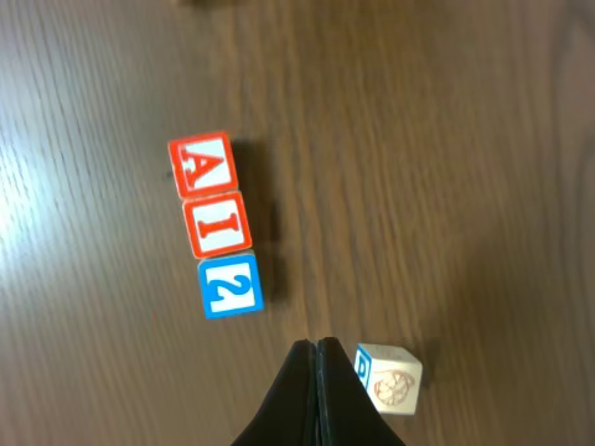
<question>how far away is pixel (241, 390) from the camera in this shot
(Unit: millimetres)</question>
<answer>That's 238 mm.</answer>
<question>Judge whether pixel (268, 233) lies more than 500 mm away from the camera. Return a boolean.</question>
<answer>false</answer>
<question>Looking at this photo, what's the depth of pixel (153, 414)? (Unit: millimetres)</question>
<answer>Depth: 231 mm.</answer>
<question>Please report the distance between the lens and pixel (97, 166). (Unit: millimetres)</question>
<answer>Around 222 mm.</answer>
